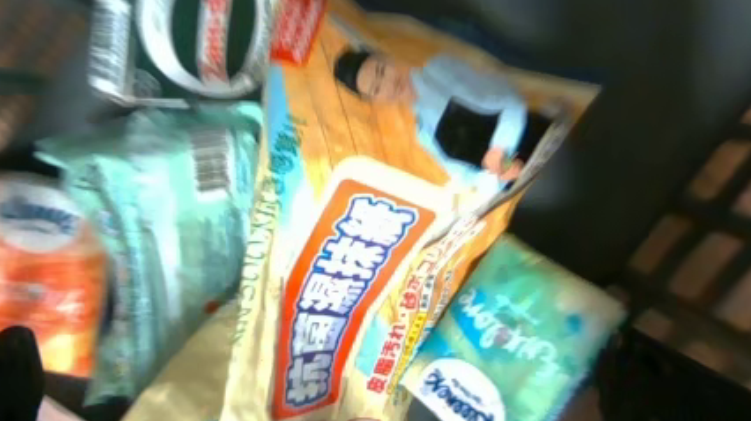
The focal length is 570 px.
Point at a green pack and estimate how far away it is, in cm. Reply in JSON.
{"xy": [182, 11], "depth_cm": 18.6}
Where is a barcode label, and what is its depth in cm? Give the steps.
Position in the image: (210, 141)
Endpoints: (210, 131), (210, 194)
Apparent span = 194 − 131 = 63 px
Real span ≈ 2.4 cm
Depth = focal length × real span / apparent span = 570 × 2.4 / 63 = 21.7 cm
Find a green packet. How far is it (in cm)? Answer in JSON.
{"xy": [505, 360], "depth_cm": 21.3}
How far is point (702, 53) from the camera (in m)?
0.239
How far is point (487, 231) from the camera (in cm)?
21.4
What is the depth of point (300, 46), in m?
0.183
